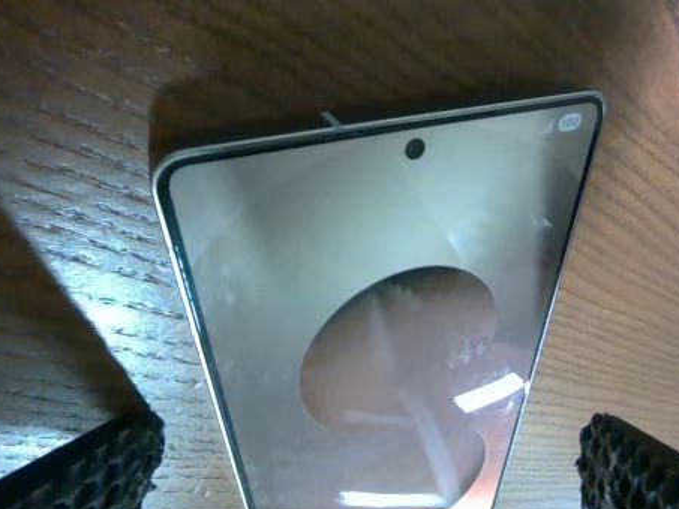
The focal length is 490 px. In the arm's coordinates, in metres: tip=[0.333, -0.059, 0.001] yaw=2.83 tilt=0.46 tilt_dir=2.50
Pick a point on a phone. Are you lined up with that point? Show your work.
Phone: pixel (367, 237)
Spot straight below the gripper: (340, 402)
Gap right in the picture ≈ 0.006 m
Gap up in the picture ≈ 0.040 m
Picture right, in the arm's axes = (cos(yaw), sin(yaw)) = (cos(2.83), sin(2.83)) = (-0.952, 0.307)
Picture up, in the arm's axes = (-sin(yaw), cos(yaw)) = (-0.307, -0.952)
Move = gap right × picture right + gap up × picture up = 0.006 × (-0.952, 0.307) + 0.040 × (-0.307, -0.952) = (-0.018, -0.036) m
New position = tip + move = (0.333, -0.059) + (-0.018, -0.036) = (0.315, -0.095) m
Length of the move = √((-0.018)² + (-0.036)²) = 0.040 m
Lined up (within 0.02 m)? 0.040 ≥ 0.02, so no
